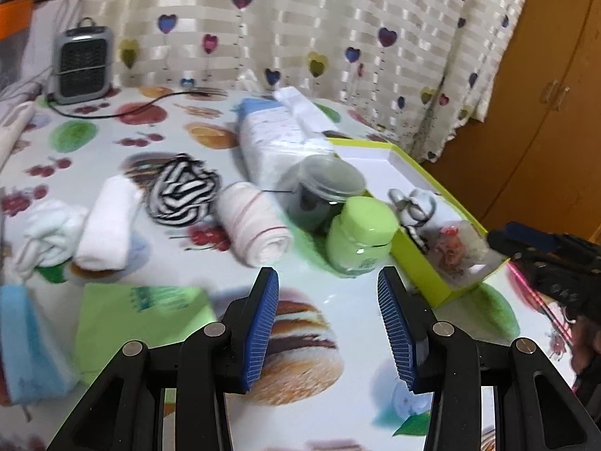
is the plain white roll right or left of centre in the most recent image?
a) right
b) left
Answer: b)
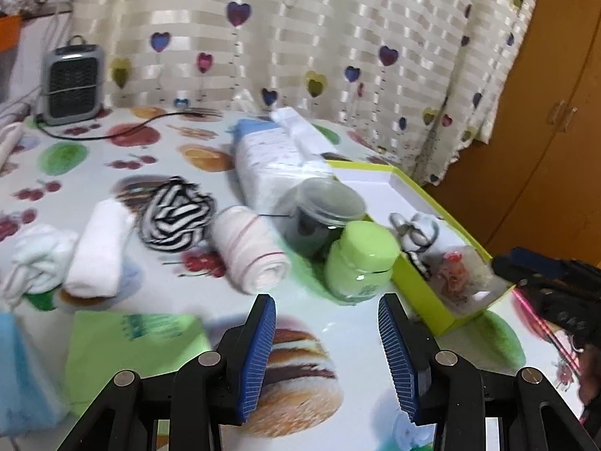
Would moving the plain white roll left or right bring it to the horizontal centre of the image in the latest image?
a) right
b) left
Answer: a)
